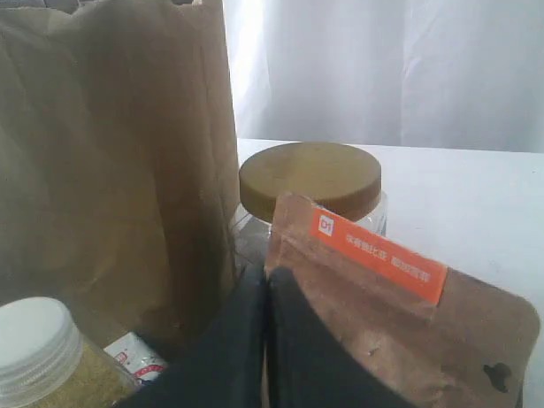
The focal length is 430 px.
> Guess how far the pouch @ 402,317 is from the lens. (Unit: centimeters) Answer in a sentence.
I'd estimate 17.8 cm.
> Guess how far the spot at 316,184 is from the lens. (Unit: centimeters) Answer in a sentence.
I'd estimate 25.7 cm.
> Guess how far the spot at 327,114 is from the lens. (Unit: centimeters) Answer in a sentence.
I'd estimate 83.7 cm.
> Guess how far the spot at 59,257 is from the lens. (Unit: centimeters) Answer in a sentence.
I'd estimate 28.9 cm.
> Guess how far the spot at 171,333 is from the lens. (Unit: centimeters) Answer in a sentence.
I'd estimate 33.7 cm.
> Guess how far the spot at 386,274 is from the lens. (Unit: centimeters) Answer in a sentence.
I'd estimate 17.6 cm.
